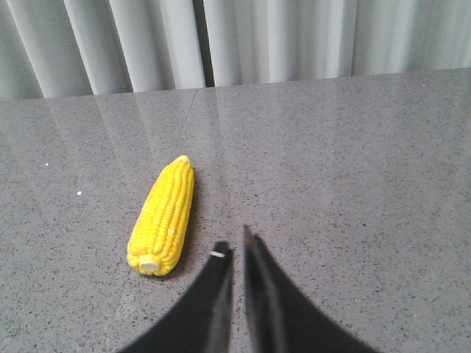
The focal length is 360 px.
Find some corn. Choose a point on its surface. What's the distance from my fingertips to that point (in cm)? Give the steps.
Where the fingertips would meet: pixel (242, 267), depth ≈ 11.7 cm
Corn: pixel (163, 218), depth ≈ 35.1 cm
Forward = object depth − fingertip depth = 35.1 − 11.7 = 23.4 cm
Right of the fingertips ≈ -7.1 cm
Down from the fingertips ≈ 1.7 cm
Straight-line distance = √(forward² + right² + down²) = √(23.4² + (-7.1)² + 1.7²) = 24.5 cm
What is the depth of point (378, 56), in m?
0.725
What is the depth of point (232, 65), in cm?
74.2
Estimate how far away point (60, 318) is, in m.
0.323
